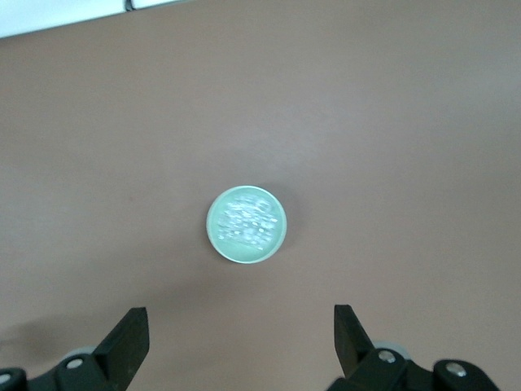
the ice offset from the jaw tips along pointing direction (mm):
408
